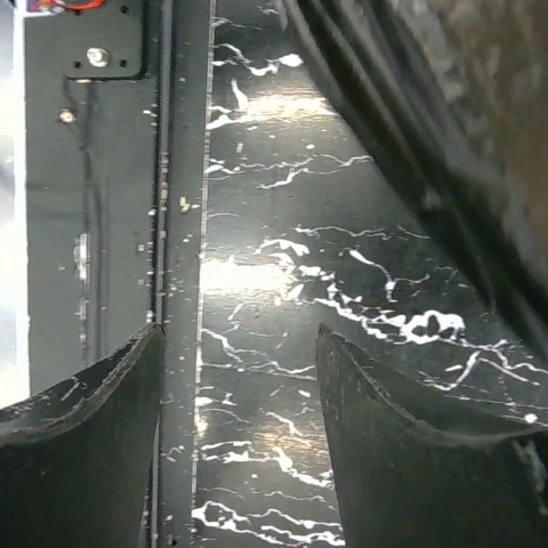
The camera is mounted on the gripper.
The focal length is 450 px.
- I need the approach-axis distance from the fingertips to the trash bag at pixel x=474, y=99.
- For the fingertips to be even with the trash bag at pixel x=474, y=99, the arm must advance 0.213 metres.
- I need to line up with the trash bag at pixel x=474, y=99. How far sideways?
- Compared with the fingertips, the trash bag at pixel x=474, y=99 sits off to the side by 0.161 metres to the right.
